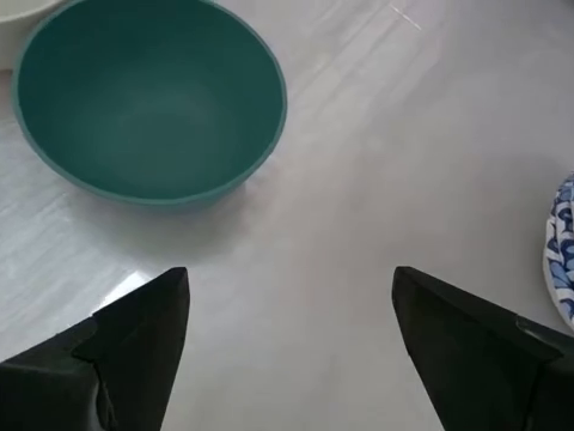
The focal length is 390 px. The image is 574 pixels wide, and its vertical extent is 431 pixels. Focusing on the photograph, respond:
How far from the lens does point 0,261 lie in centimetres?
21.5

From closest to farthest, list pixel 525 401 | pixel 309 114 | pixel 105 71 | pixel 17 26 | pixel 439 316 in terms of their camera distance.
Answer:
pixel 525 401
pixel 439 316
pixel 17 26
pixel 105 71
pixel 309 114

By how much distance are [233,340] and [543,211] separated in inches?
11.79

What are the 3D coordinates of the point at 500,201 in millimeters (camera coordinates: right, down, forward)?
(185, -12, 351)

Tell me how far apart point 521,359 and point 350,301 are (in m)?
0.211

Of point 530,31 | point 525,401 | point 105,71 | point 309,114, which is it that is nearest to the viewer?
point 525,401

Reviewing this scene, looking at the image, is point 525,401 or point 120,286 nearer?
point 525,401

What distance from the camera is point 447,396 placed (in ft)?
0.276

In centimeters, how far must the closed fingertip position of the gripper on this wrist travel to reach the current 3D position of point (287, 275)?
15.7

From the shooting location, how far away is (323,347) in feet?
0.829

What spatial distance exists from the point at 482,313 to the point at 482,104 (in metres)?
0.376

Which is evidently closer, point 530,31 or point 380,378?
point 380,378

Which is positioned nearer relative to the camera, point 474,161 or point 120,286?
point 120,286

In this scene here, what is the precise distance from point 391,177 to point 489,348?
0.870ft

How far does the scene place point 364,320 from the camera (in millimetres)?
269

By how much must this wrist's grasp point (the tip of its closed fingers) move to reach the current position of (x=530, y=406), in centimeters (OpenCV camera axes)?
(3.7, 1.0, -4.7)

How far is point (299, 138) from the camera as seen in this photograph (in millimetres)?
315

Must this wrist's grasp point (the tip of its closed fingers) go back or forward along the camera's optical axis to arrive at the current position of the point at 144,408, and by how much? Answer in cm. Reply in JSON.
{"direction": "back", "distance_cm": 3.6}

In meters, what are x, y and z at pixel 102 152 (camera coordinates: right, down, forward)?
(-0.121, -0.041, 0.244)

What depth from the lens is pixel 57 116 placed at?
216 mm

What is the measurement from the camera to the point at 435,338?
8.8cm

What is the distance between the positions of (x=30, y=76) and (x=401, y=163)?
0.273 m

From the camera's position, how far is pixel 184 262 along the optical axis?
24.8 cm

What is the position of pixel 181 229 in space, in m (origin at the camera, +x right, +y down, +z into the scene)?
(-0.071, 0.009, 0.256)

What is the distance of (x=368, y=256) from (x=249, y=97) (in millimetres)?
142

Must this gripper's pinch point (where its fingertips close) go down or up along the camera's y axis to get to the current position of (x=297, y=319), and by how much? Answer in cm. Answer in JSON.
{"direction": "down", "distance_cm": 4.8}

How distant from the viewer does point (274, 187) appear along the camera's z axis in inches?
11.41
